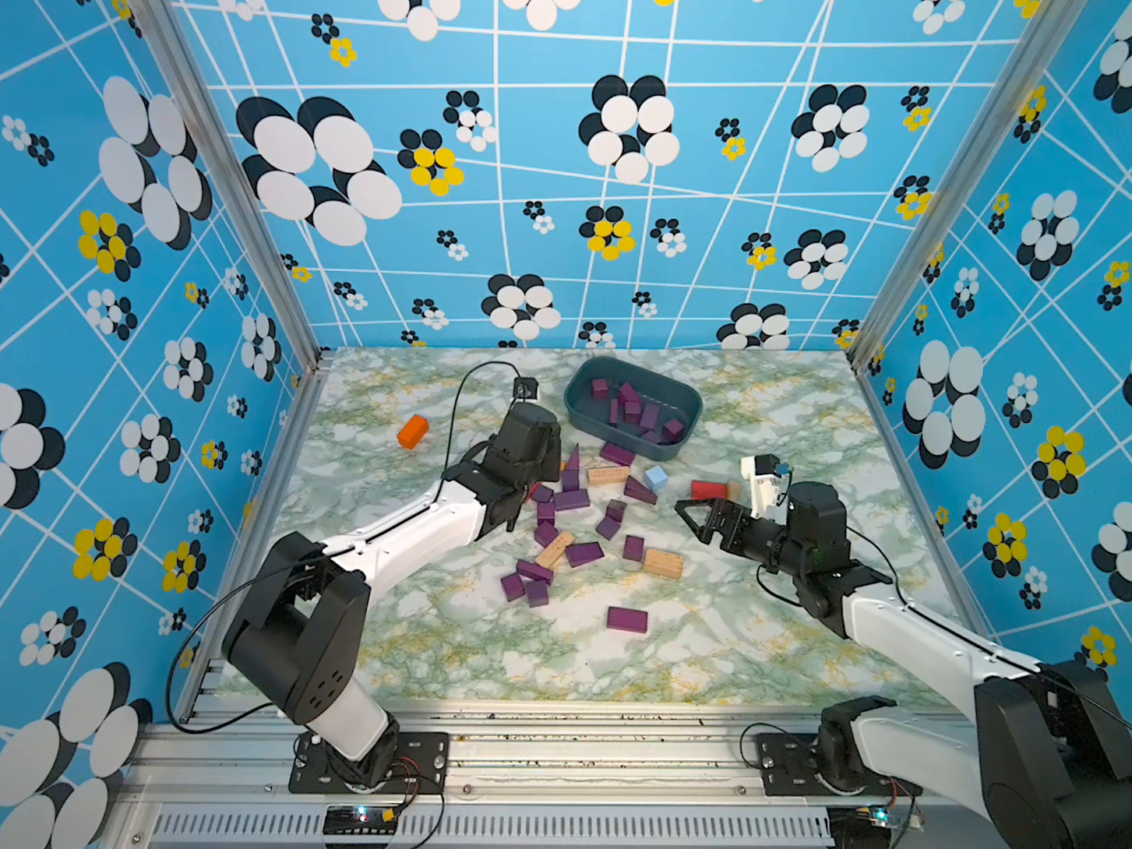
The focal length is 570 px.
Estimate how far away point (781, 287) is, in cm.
113.8
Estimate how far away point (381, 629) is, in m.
0.870
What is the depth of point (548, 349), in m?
1.243
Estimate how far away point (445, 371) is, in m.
1.207
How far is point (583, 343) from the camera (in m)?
1.264
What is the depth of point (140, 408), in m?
0.769
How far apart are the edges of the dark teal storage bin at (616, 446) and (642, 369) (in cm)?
18.6
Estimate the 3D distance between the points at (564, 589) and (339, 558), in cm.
49.7
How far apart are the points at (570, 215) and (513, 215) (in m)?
0.101
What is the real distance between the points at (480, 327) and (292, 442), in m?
0.438
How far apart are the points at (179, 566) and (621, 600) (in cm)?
66.6
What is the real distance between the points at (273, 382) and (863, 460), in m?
1.140
